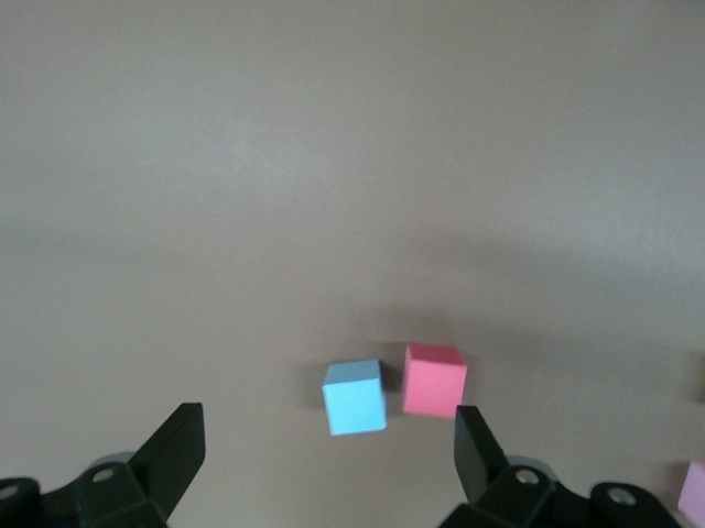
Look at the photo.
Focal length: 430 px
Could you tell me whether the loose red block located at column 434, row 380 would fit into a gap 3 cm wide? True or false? false
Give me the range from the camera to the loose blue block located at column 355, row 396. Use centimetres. It's roughly 46.0 cm from the lens.
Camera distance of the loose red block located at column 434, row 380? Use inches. That's 17.8 in.
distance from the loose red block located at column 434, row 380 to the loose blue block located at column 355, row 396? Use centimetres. About 8.7 cm apart.
